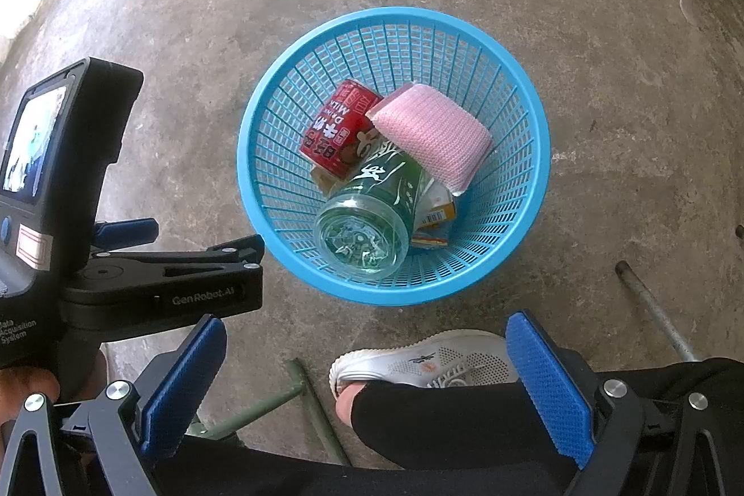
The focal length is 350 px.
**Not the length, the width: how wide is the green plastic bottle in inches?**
2.5 in

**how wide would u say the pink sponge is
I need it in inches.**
4.2 in

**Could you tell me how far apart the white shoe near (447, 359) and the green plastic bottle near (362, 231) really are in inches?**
9.5 in

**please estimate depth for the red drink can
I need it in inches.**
12.4 in

